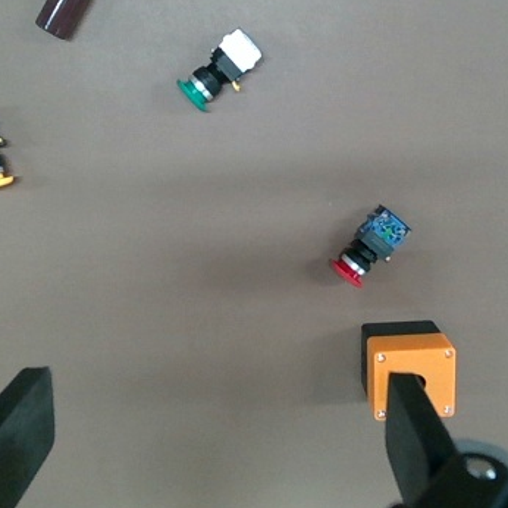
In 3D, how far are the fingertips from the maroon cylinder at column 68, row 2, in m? 0.43 metres
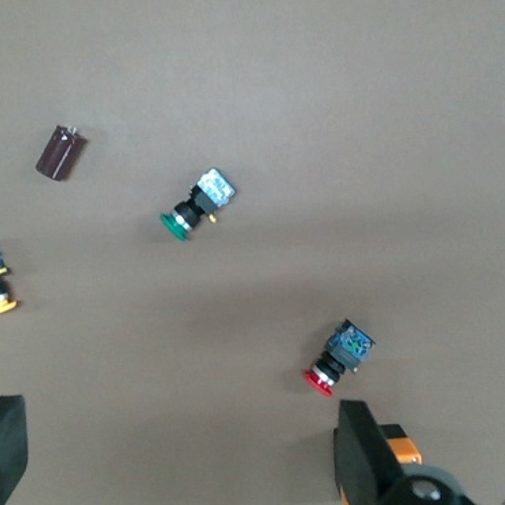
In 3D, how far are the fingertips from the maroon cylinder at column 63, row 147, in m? 0.42 metres
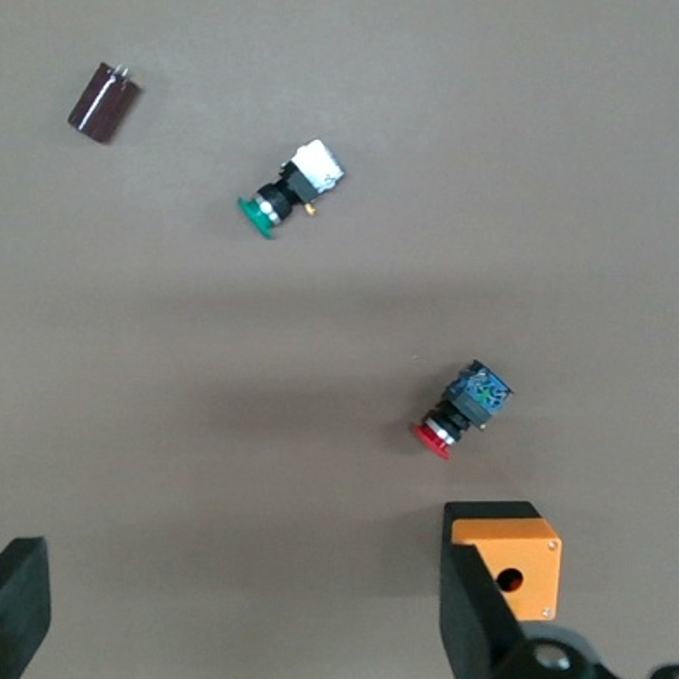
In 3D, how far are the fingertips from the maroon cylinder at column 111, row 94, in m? 0.40 metres
